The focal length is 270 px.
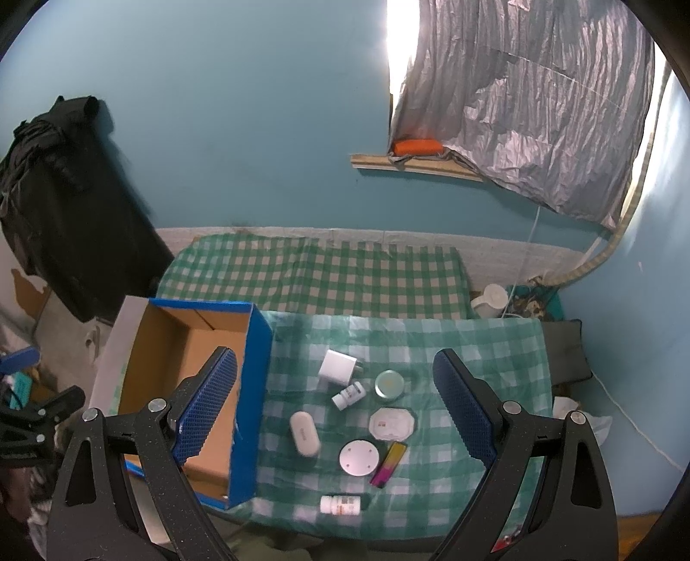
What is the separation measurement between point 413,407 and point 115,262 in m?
1.214

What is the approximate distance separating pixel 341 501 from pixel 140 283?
1.255 m

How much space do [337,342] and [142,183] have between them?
105.8 cm

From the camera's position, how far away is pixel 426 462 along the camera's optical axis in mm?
318

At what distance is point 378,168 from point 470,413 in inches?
29.42

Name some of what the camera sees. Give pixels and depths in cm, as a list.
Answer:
- green checked cloth [474,345]: 42.0 cm
- round white puck [359,457]: 31.4 cm
- octagonal white box [391,423]: 34.6 cm
- green round tin [389,383]: 34.9 cm
- white charger cube [337,367]: 39.9 cm
- pink-yellow lighter [388,465]: 31.8 cm

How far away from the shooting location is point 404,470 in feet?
1.035

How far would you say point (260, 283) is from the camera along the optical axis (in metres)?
0.950

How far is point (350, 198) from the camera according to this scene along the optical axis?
0.861 metres

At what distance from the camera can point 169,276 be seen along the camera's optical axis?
3.191 ft

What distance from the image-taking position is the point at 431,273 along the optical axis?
90.4 cm

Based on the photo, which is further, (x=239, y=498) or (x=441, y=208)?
(x=441, y=208)

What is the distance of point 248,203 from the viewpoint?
93.2 cm

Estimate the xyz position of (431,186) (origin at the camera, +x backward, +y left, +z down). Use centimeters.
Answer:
(-76.9, -30.7, -29.2)

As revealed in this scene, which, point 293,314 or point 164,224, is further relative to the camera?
point 164,224

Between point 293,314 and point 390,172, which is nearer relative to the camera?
point 293,314

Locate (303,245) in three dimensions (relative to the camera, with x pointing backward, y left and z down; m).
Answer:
(-0.996, 0.114, -0.125)

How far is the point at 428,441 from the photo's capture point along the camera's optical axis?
33.8 cm
